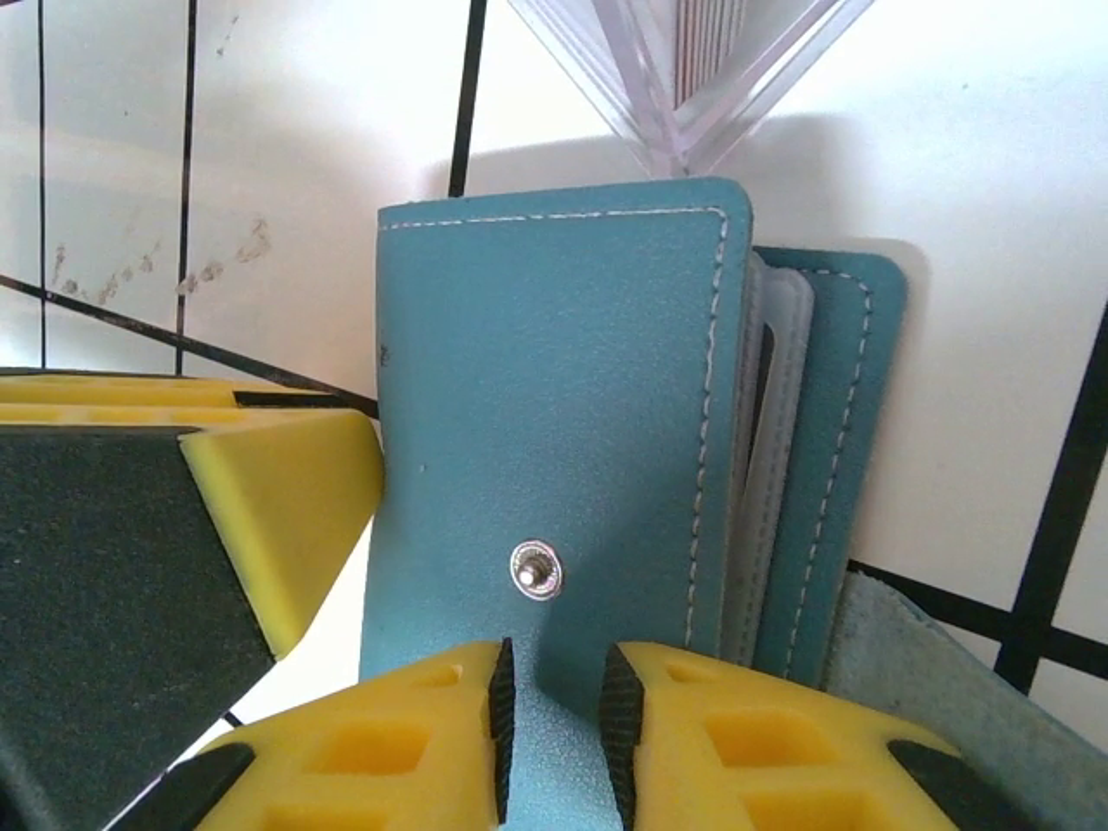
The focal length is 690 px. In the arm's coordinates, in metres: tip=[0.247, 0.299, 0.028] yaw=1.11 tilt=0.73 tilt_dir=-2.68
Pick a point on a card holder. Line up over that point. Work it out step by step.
Card holder: at (554, 400)
Going straight down, the gripper lands at: (581, 667)
Offset right in the picture ~ -0.002 m
Offset up in the picture ~ 0.037 m
Picture right, in the arm's axes = (cos(yaw), sin(yaw)) = (cos(1.11), sin(1.11)) = (0.445, 0.896)
Picture up, in the arm's axes = (-sin(yaw), cos(yaw)) = (-0.896, 0.445)
Move = offset right * picture right + offset up * picture up = -0.002 * (0.445, 0.896) + 0.037 * (-0.896, 0.445) = (-0.034, 0.015) m
New position = tip + move = (0.247, 0.299) + (-0.034, 0.015) = (0.213, 0.314) m
Length of the move = sqrt((-0.034)**2 + 0.015**2) = 0.037 m
Lined up before moving (within 0.02 m)? 0.037 >= 0.02, so no
